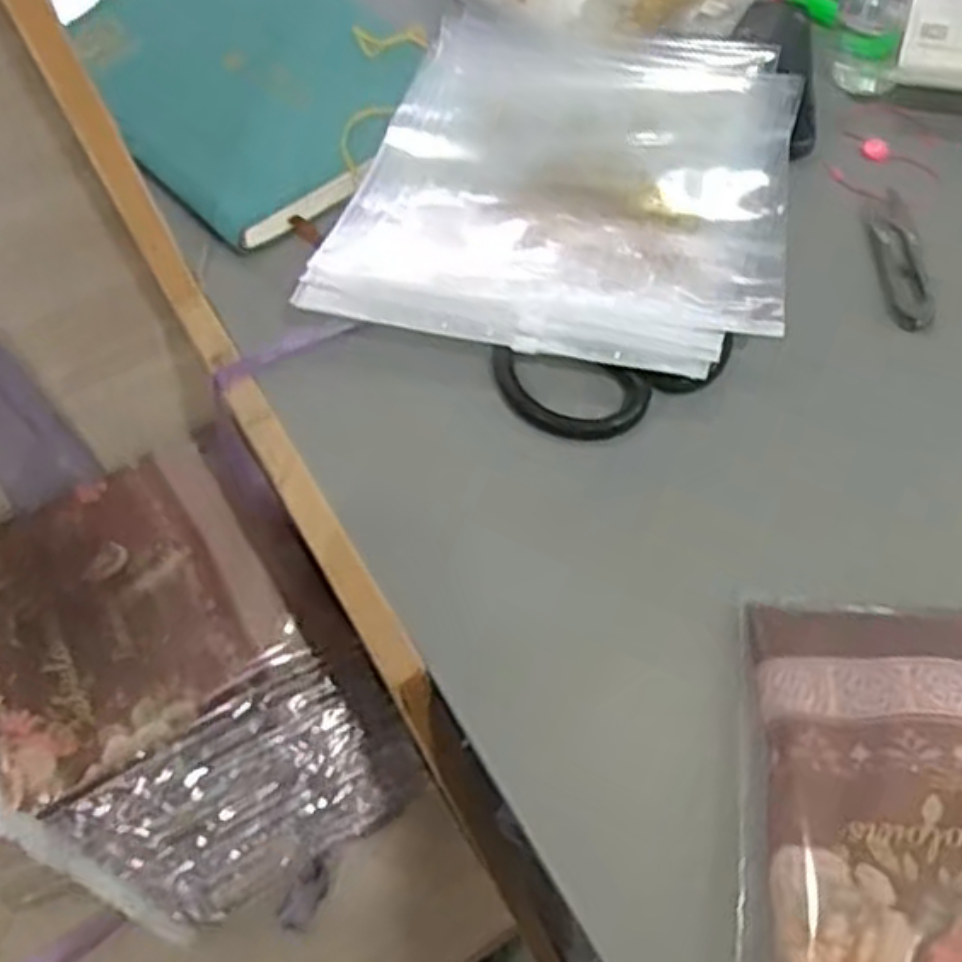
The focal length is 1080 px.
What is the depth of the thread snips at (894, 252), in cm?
56.2
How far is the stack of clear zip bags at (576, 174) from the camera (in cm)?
58.9
